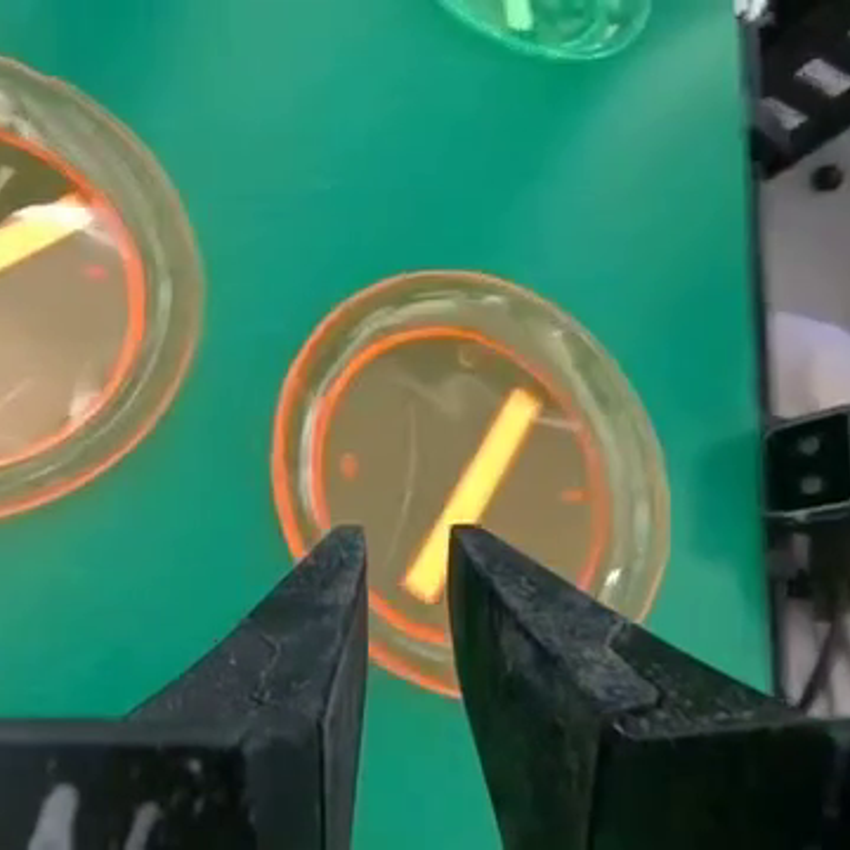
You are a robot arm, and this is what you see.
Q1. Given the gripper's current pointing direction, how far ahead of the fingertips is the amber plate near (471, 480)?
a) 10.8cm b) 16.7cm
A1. b)

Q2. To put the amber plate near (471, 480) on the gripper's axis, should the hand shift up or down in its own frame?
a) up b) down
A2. b)

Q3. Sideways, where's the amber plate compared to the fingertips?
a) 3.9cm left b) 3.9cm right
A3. b)

